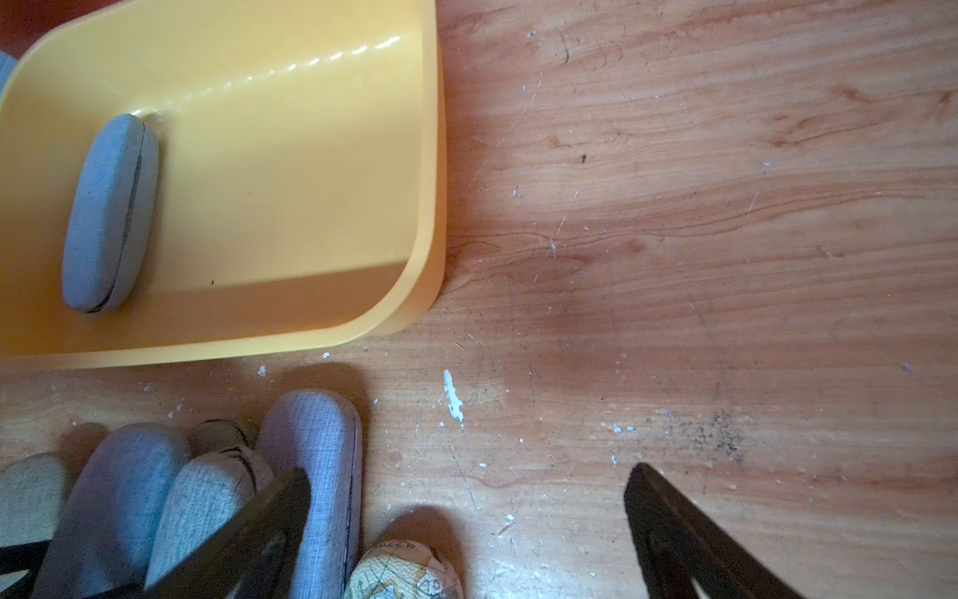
(1) Which vertical adjustment, up or down in the camera picture, aims the jaws straight at the map-printed case at [405, 570]?
Solution: Down
(2) how much left or right till im lined up with the map-printed case at [405, 570]
Solution: Left by 3 cm
(3) What is the depth gap between the gripper fingertips and the map-printed case at [405, 570], along the approach direction only?
Solution: About 3 cm
